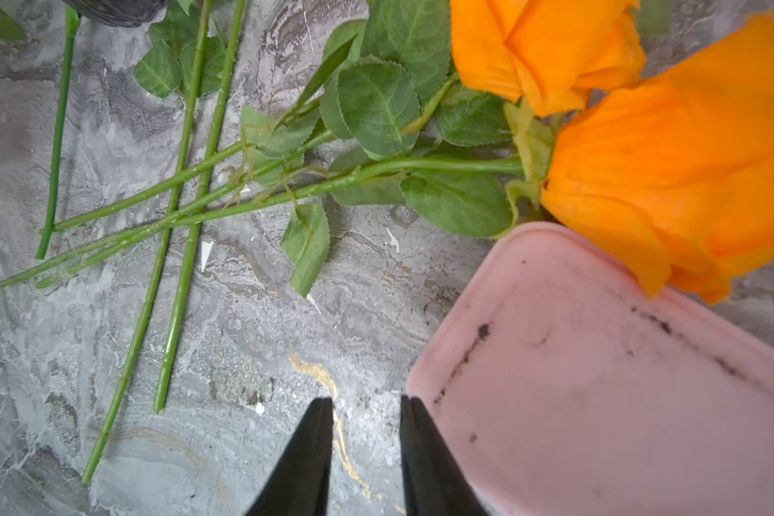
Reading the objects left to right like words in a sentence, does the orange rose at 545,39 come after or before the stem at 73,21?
After

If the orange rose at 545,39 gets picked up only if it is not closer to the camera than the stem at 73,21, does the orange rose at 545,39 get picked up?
No

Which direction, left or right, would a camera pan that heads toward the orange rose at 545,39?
Right

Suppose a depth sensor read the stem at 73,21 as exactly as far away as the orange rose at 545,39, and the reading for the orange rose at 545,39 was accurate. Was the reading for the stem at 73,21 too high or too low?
Too low

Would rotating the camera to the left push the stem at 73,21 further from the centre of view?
No

